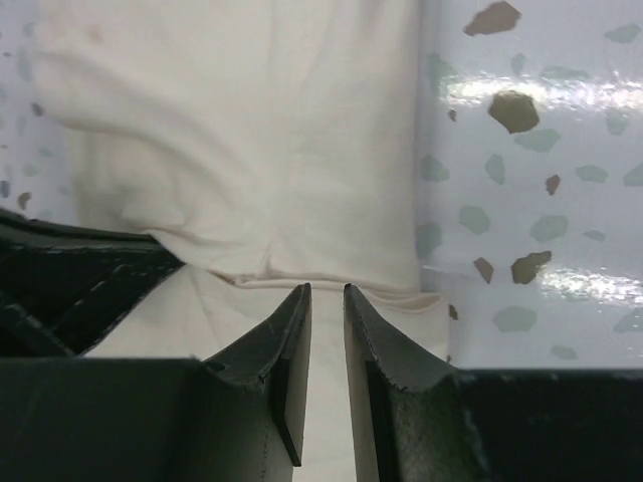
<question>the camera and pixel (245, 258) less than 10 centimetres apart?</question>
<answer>no</answer>
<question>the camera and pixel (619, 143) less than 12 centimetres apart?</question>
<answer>no</answer>
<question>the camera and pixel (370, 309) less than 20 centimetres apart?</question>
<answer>yes</answer>
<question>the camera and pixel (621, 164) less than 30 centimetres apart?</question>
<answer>yes</answer>
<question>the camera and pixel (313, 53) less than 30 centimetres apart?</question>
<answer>yes</answer>
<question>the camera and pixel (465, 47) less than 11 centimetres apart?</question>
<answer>no</answer>
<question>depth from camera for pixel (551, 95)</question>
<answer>approx. 16.1 centimetres</answer>
